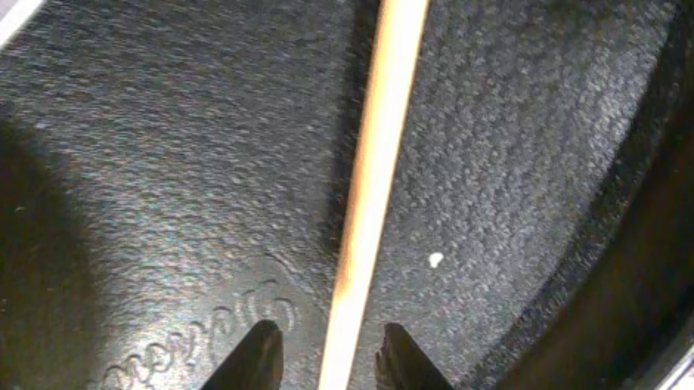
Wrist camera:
[request] How distant is point x=440, y=183 from point x=446, y=297, in m?
[reply] 0.030
[request] How far off is point x=334, y=28 from point x=129, y=207, in m?
[reply] 0.060
[request] Checking: how far is point x=476, y=192 from point x=332, y=30, in m?
[reply] 0.046
[request] Looking at this photo, is point x=446, y=297 farther from the camera than point x=334, y=28?
[reply] yes
[request] depth of point x=440, y=183
Measure in m.
[reply] 0.105
[request] How far away does point x=129, y=207 sit from the point where this was shot, in m?
[reply] 0.105
[request] Could you estimate how far point x=389, y=201 is from the camera, in m?
[reply] 0.106
